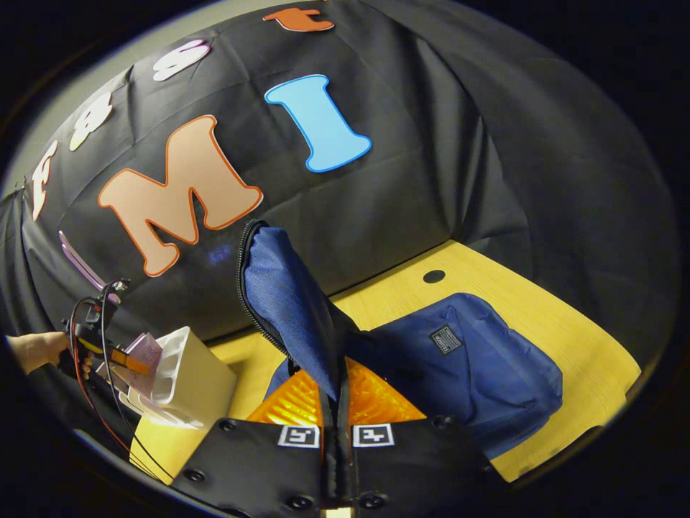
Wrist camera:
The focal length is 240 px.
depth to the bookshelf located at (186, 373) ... 30.9cm
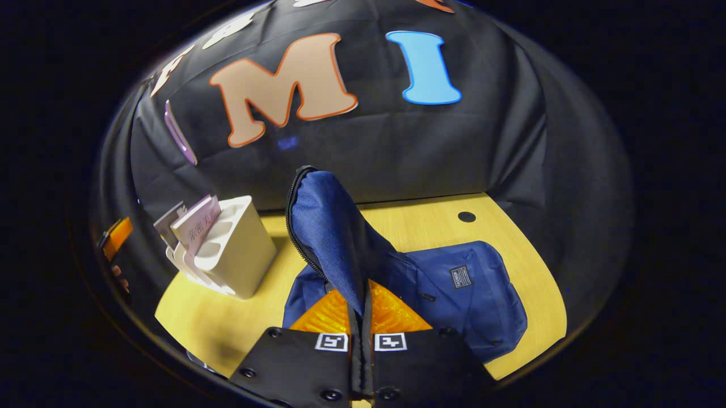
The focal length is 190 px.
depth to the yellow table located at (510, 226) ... 40.2cm
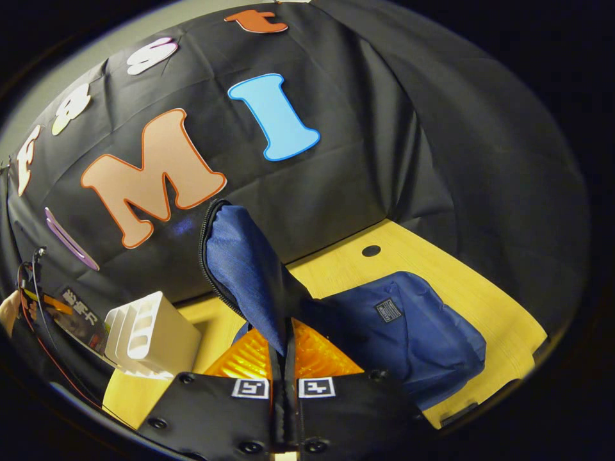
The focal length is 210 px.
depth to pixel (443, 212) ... 61.3cm
